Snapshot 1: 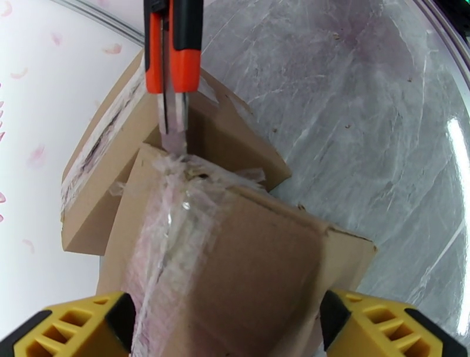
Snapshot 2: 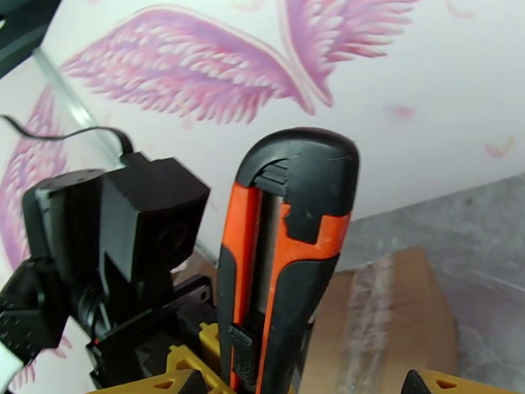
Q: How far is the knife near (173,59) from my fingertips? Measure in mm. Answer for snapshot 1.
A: 107 mm.
